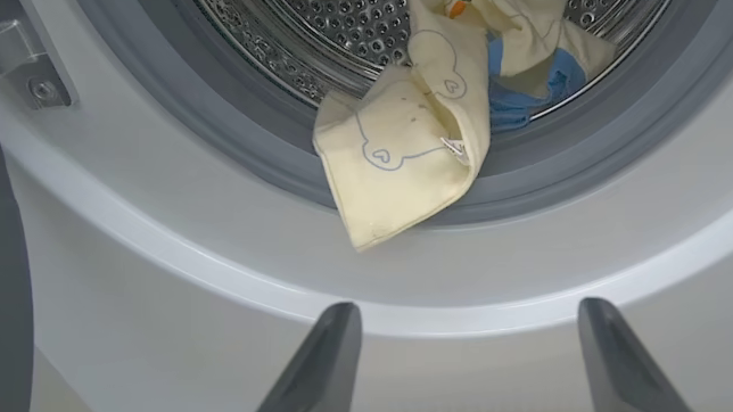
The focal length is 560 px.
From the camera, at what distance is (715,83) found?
241 millimetres

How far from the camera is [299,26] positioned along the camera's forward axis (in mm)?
616

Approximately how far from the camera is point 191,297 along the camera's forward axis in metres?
0.336

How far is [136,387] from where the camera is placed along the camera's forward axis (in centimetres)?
39.3

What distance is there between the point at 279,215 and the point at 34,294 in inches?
6.11

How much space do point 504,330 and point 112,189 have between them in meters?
0.228

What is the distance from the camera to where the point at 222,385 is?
37.8cm

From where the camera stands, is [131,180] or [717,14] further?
[131,180]

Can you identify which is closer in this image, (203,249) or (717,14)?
(717,14)

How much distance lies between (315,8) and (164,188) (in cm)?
35.4

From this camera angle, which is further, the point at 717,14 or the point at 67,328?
the point at 67,328

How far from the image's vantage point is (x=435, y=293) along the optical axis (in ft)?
1.079

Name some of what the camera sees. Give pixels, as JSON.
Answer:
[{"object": "grey ring", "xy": [699, 91]}]

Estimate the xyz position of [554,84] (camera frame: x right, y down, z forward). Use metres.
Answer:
(0.122, -0.079, 0.354)

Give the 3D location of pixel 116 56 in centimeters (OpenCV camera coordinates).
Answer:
(-11.2, -6.8, 28.1)

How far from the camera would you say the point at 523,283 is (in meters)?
0.315

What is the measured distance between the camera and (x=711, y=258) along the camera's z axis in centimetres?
27.2

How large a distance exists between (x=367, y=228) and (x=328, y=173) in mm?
34
